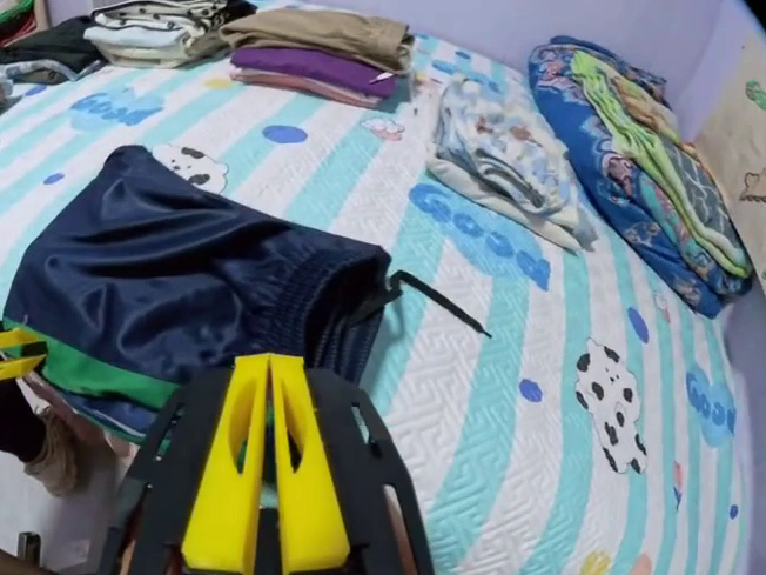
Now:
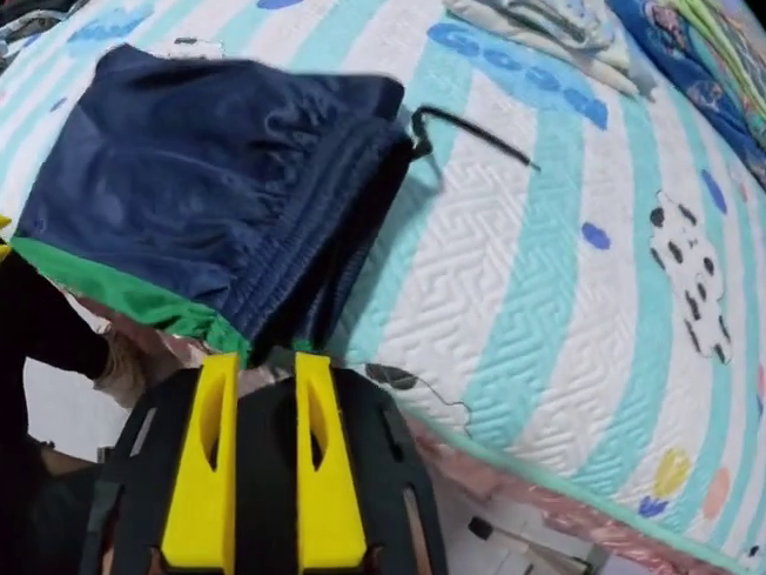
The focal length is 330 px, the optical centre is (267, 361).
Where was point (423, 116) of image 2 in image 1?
[400, 283]
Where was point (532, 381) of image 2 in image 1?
[475, 517]
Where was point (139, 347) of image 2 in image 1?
[74, 434]
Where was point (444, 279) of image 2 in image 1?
[409, 438]
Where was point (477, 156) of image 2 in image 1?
[442, 327]
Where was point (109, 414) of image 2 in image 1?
[35, 501]
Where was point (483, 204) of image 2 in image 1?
[443, 370]
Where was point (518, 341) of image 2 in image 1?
[465, 486]
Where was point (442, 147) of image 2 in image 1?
[413, 315]
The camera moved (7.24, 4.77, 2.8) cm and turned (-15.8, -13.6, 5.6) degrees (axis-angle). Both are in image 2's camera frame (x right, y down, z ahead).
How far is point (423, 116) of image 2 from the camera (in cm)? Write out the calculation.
Match in image 1: (400, 283)
Lens distortion: too large to triangulate
Estimated depth ≈ 28.0 cm
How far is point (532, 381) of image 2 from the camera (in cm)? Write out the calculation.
Match in image 1: (475, 517)
Lens distortion: too large to triangulate
Estimated depth ≈ 24.2 cm
